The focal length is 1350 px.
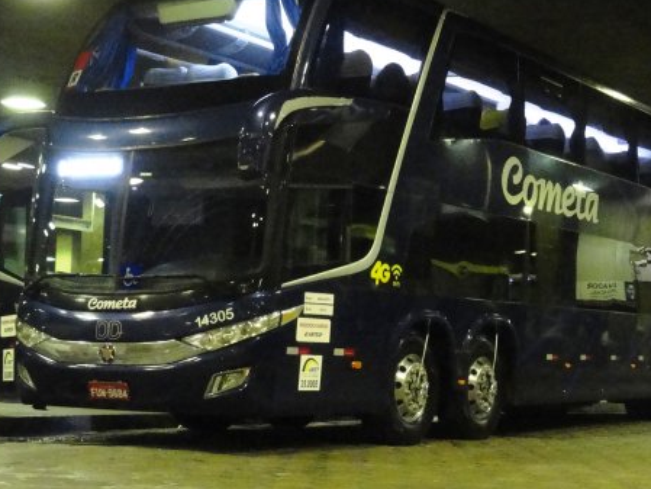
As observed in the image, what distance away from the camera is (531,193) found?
14769mm

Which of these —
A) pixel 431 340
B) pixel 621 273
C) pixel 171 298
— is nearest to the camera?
pixel 171 298

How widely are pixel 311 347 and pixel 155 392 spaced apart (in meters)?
1.36

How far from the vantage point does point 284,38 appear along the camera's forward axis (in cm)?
1157

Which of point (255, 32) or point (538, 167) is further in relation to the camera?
point (538, 167)

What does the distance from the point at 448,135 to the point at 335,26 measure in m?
2.08

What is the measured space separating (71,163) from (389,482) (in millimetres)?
4402

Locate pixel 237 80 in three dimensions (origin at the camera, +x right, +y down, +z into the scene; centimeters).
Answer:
(-75, -139, 1148)

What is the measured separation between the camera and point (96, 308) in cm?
1156

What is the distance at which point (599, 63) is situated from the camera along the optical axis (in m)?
19.4

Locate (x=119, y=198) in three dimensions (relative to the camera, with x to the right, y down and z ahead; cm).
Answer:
(-176, -40, 1164)

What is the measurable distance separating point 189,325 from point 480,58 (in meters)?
4.63

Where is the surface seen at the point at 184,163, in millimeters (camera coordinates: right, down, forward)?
(-1182, -683, 11383)

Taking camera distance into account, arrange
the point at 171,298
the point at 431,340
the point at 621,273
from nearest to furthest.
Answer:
the point at 171,298, the point at 431,340, the point at 621,273

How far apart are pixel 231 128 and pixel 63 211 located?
6.45ft

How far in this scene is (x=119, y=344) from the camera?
37.4 ft

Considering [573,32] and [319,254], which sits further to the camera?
[573,32]

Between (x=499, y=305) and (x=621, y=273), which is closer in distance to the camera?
(x=499, y=305)

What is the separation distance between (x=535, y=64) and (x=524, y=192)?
1535mm

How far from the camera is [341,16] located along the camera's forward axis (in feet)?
38.5

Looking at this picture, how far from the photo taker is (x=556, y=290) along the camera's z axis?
1544 cm

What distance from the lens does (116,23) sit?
12.6m

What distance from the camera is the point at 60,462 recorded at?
10379 mm
